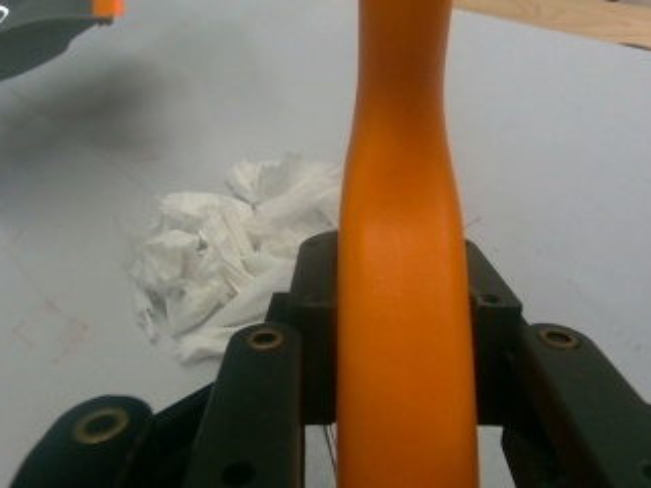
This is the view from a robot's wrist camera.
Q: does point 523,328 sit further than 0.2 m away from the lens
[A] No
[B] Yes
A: A
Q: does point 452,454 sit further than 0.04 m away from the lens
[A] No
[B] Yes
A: B
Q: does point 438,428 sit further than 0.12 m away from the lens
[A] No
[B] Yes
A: A
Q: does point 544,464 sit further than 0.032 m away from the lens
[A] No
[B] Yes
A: B
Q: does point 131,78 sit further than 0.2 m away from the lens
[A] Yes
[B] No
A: A
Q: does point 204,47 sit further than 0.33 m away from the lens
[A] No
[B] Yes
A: B
